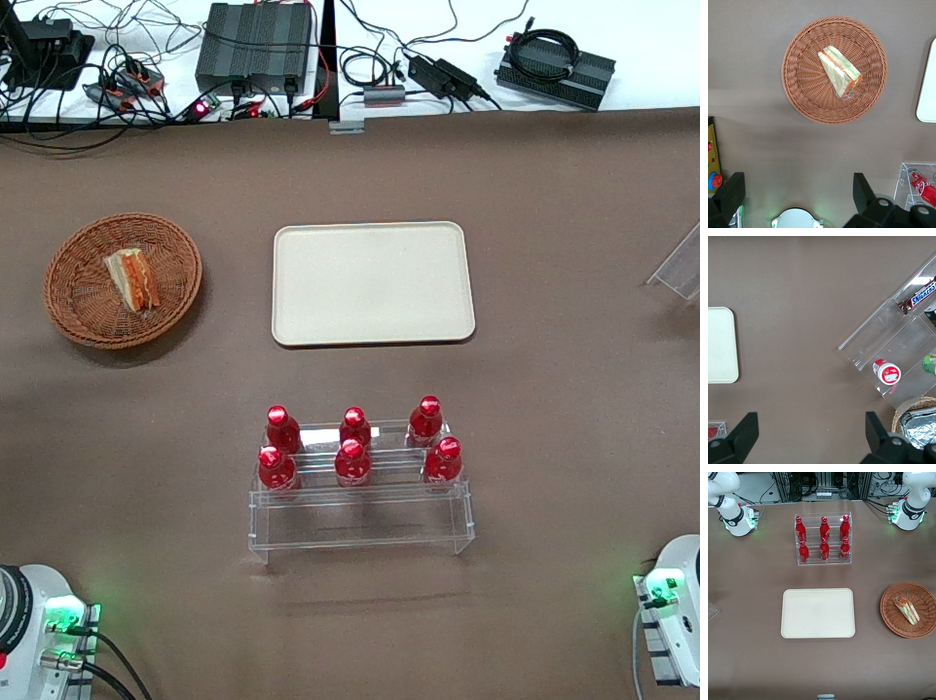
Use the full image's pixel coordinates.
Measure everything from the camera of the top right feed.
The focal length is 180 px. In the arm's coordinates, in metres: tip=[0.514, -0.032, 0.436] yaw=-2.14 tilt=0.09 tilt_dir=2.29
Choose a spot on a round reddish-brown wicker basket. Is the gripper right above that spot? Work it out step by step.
Round reddish-brown wicker basket: at (803, 95)
Spot straight below the gripper: (813, 98)
Offset right in the image ≈ -0.029 m
Offset up in the image ≈ 0.011 m
Image right, in the arm's axes = (cos(yaw), sin(yaw)) = (cos(-2.14), sin(-2.14)) = (-0.539, -0.842)
Image up, in the arm's axes = (-sin(yaw), cos(yaw)) = (0.842, -0.539)
Move = offset right * image right + offset up * image up = -0.029 * (-0.539, -0.842) + 0.011 * (0.842, -0.539) = (0.025, 0.018) m
Target = tip + move = (0.514, -0.032) + (0.025, 0.018) = (0.539, -0.014) m
Length of the move = sqrt(0.025^2 + 0.018^2) = 0.031 m
Lined up (within 0.02 m)? 0.031 >= 0.02, so no
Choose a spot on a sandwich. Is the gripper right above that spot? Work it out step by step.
Sandwich: at (839, 71)
Spot straight below the gripper: (813, 98)
Offset right in the image ≈ 0.068 m
Offset up in the image ≈ 0.084 m
Image right, in the arm's axes = (cos(yaw), sin(yaw)) = (cos(-2.14), sin(-2.14)) = (-0.539, -0.842)
Image up, in the arm's axes = (-sin(yaw), cos(yaw)) = (0.842, -0.539)
Move = offset right * image right + offset up * image up = 0.068 * (-0.539, -0.842) + 0.084 * (0.842, -0.539) = (0.034, -0.103) m
Target = tip + move = (0.514, -0.032) + (0.034, -0.103) = (0.548, -0.135) m
Length of the move = sqrt(0.034^2 + (-0.103)^2) = 0.108 m
Lined up (within 0.02 m)? 0.108 >= 0.02, so no
